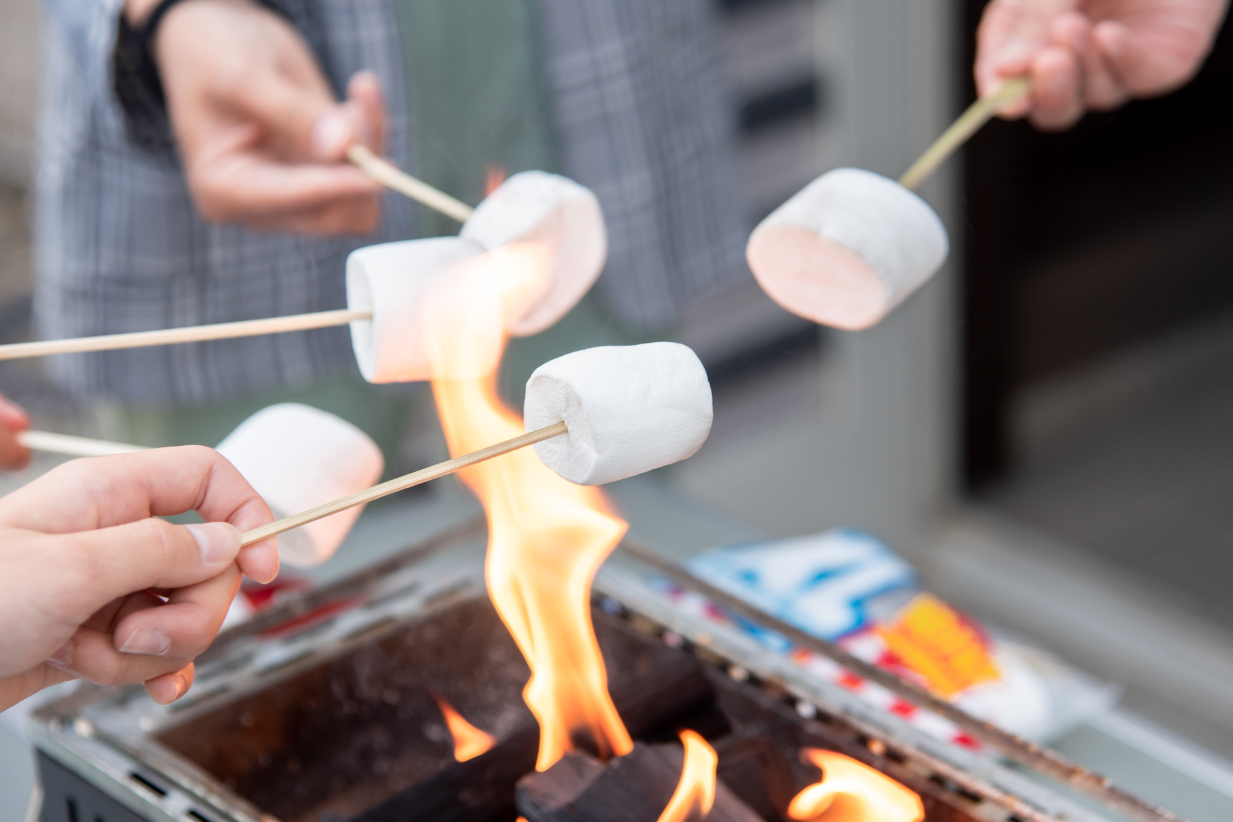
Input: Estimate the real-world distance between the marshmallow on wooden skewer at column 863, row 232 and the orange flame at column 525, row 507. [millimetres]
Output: 104
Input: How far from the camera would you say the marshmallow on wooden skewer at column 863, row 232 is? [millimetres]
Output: 366
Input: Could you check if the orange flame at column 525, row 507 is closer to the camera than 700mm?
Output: Yep.
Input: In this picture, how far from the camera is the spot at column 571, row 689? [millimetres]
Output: 398
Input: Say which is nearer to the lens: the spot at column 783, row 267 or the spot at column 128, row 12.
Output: spot at column 783, row 267
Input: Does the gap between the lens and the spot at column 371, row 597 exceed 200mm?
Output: Yep.
